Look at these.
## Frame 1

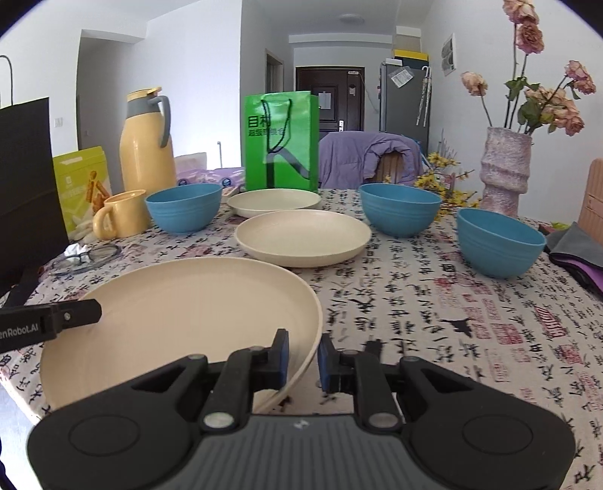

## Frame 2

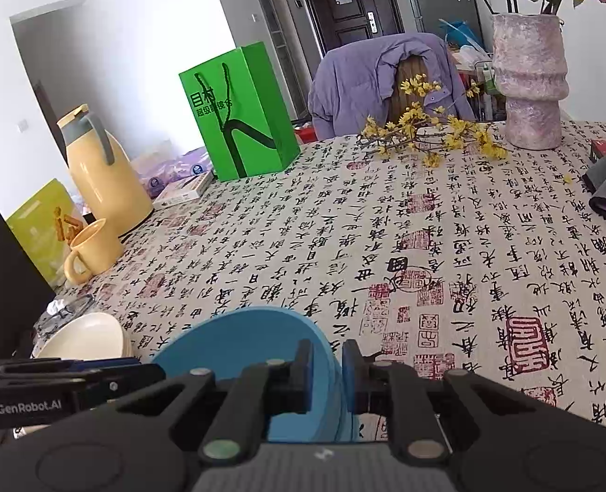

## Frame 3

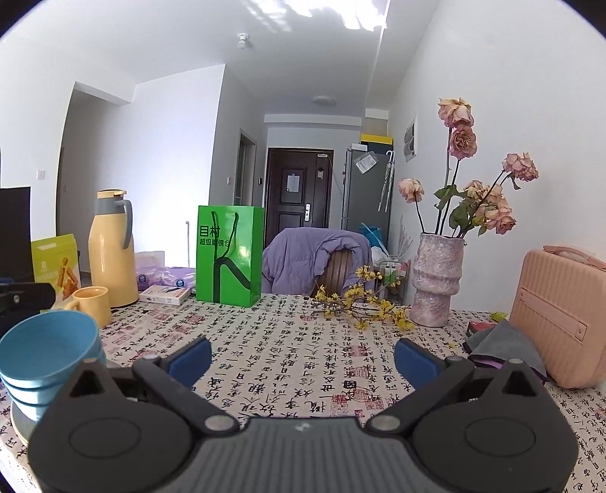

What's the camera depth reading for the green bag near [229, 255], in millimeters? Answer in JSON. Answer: {"estimate_mm": 733}
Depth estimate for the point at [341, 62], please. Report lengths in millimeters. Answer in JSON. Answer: {"estimate_mm": 2374}
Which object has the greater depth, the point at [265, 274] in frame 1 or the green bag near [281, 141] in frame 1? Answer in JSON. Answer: {"estimate": "green bag near [281, 141] in frame 1"}
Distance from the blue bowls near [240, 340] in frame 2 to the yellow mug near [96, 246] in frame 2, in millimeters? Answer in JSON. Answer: {"estimate_mm": 525}
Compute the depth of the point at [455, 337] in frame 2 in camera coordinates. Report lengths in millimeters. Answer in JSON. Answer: {"estimate_mm": 269}
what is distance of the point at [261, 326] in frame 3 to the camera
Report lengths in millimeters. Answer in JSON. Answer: {"estimate_mm": 634}
